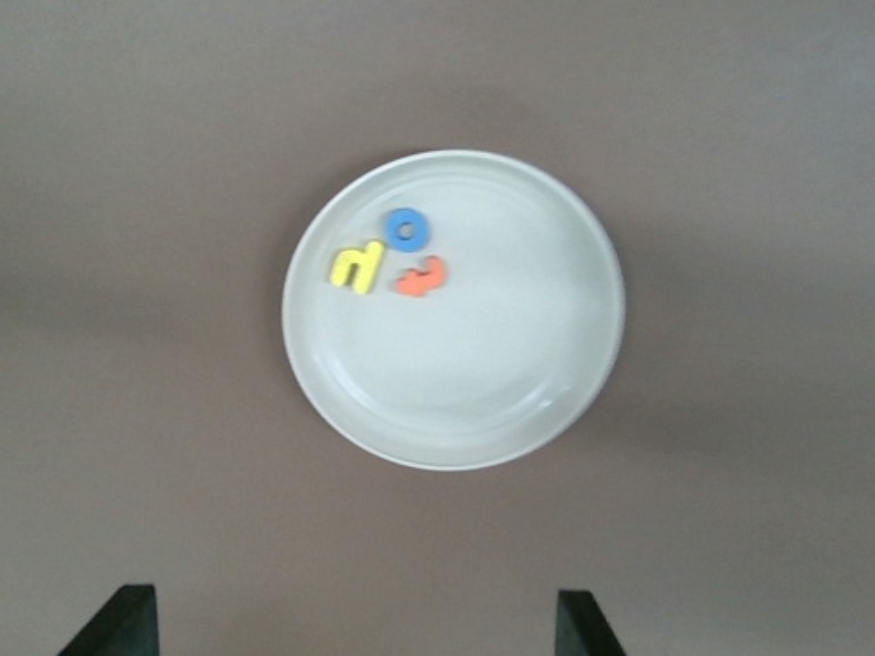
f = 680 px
**Determine the vertical component, in the gripper camera image, of the beige plate at pixel [455, 372]'s offset from the gripper's pointing line. A rough figure will do.**
2 cm up

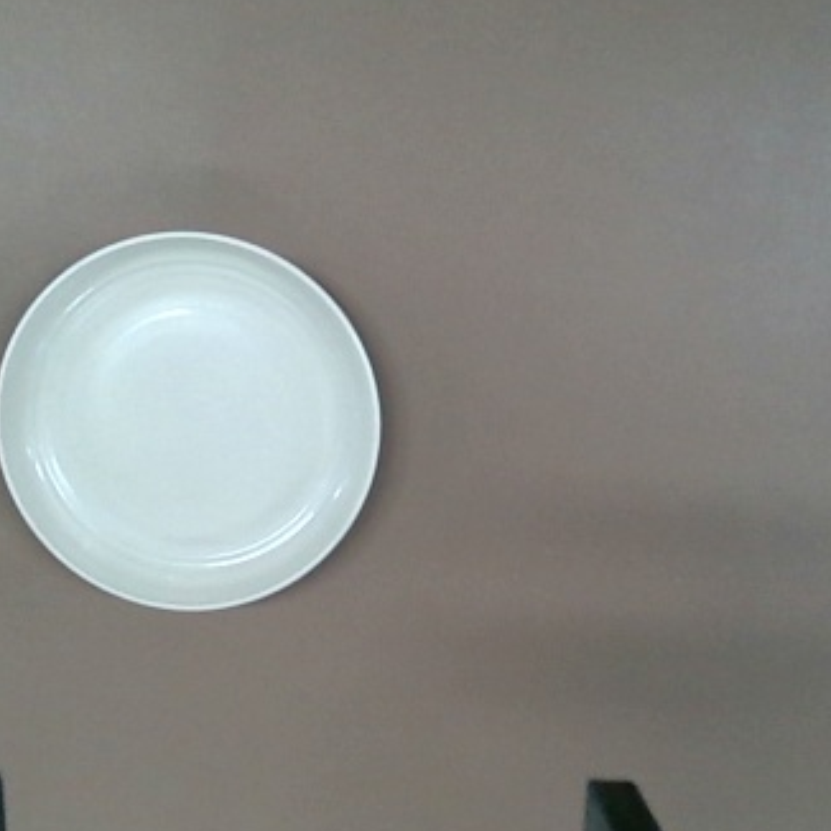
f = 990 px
**Determine the vertical component, in the gripper camera image, of the beige plate at pixel [189, 419]'s offset from the gripper's pointing line. A rough figure will do.**
3 cm up

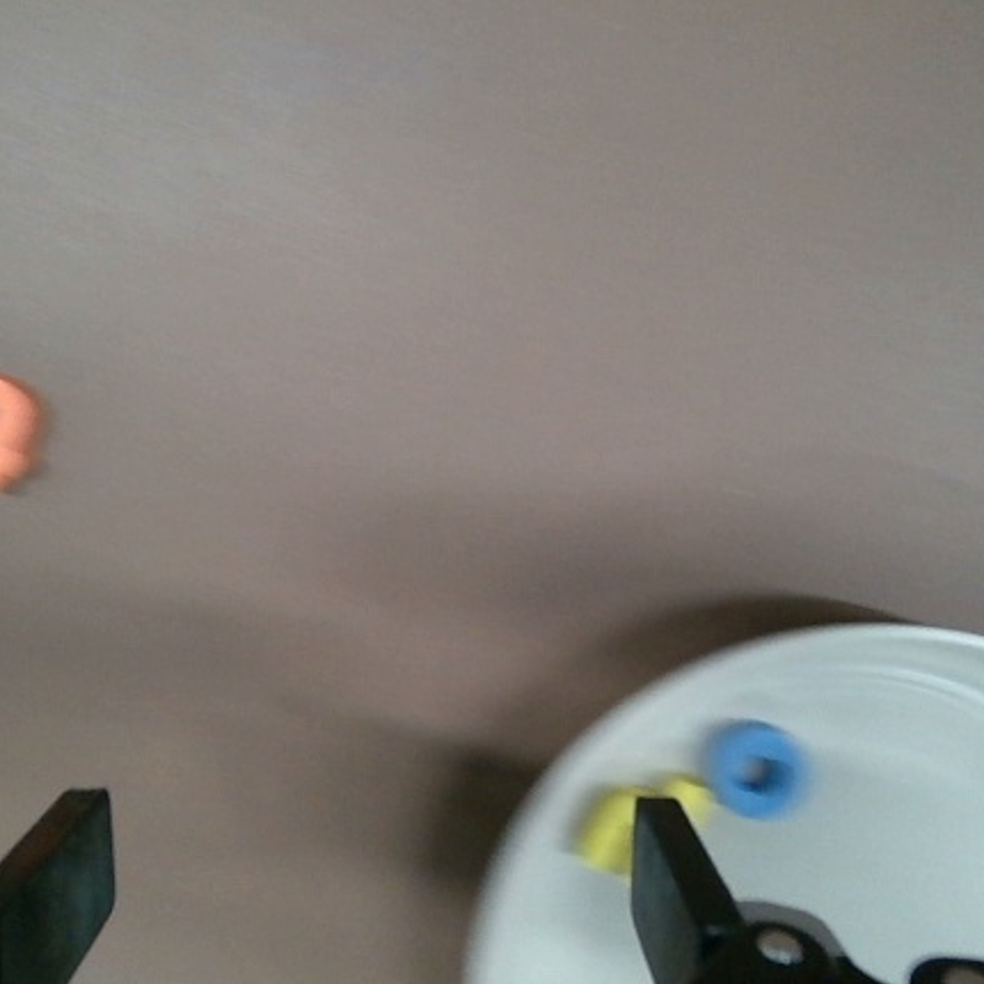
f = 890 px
**Determine the vertical component, in the gripper camera image, of the beige plate at pixel [982, 902]'s offset from the gripper's pointing line. A rough figure will do.**
6 cm down

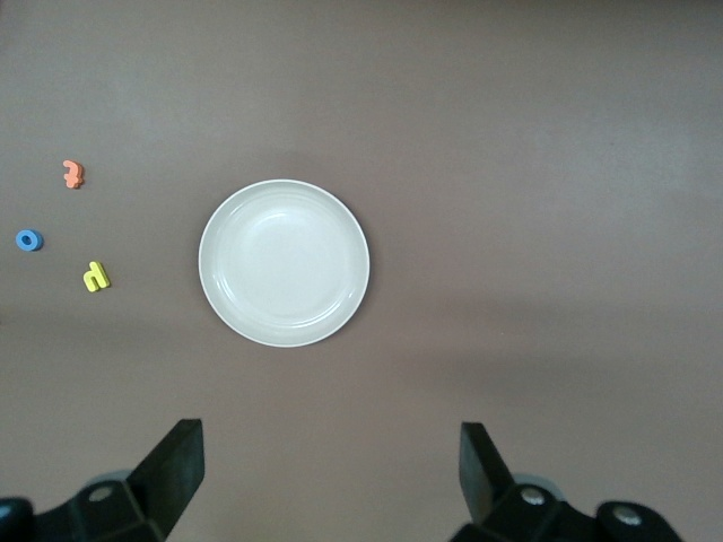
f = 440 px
**Determine the vertical component, in the gripper camera image, of the beige plate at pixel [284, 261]'s offset from the gripper's pointing line. A rough figure will do.**
3 cm up

